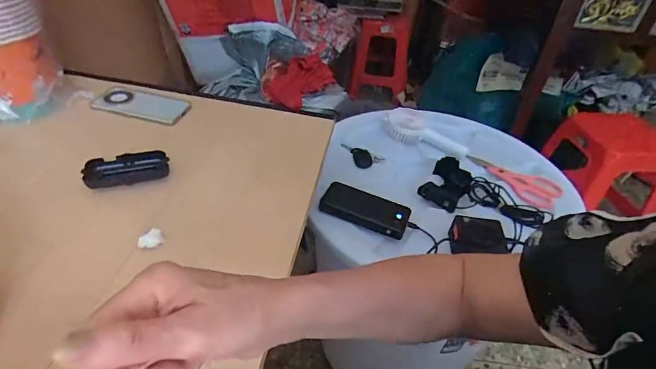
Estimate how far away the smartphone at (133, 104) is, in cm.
69.7
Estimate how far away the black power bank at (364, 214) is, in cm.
67.2
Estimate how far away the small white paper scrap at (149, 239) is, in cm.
45.9
